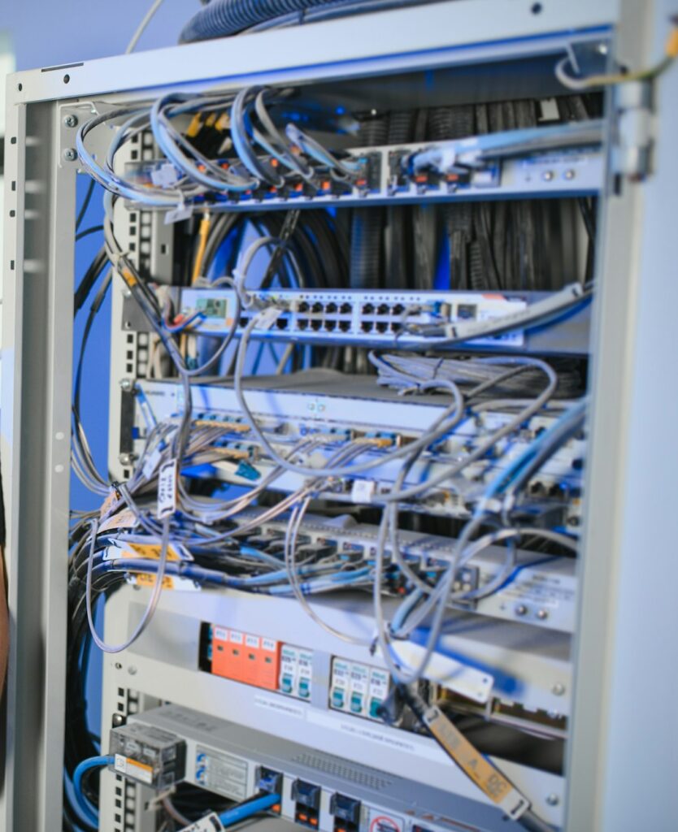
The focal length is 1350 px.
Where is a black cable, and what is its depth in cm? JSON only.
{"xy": [90, 279], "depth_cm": 127.6}
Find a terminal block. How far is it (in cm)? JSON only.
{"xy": [147, 755], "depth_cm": 118.3}
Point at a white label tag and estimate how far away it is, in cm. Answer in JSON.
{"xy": [167, 489], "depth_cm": 116.7}
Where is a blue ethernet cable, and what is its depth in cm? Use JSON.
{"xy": [78, 786], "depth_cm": 131.4}
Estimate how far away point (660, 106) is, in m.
0.888
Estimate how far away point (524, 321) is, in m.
1.045
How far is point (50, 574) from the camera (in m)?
1.201
